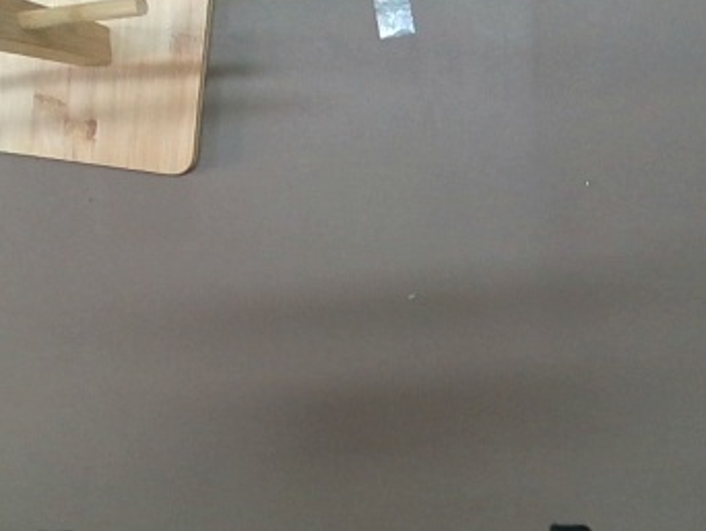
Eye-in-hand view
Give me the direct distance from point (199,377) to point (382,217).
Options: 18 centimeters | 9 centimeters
18 centimeters
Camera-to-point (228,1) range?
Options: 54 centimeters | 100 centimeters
54 centimeters
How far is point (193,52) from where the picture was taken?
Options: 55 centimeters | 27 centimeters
55 centimeters
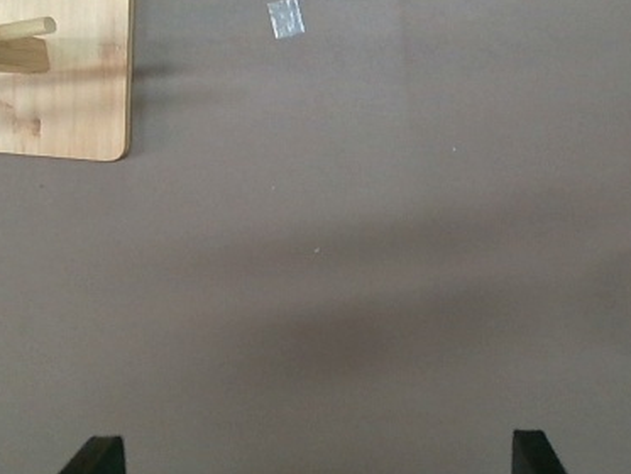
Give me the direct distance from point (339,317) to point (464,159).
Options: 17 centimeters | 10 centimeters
17 centimeters
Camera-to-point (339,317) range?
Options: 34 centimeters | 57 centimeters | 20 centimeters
57 centimeters
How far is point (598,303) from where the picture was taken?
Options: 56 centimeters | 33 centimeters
56 centimeters
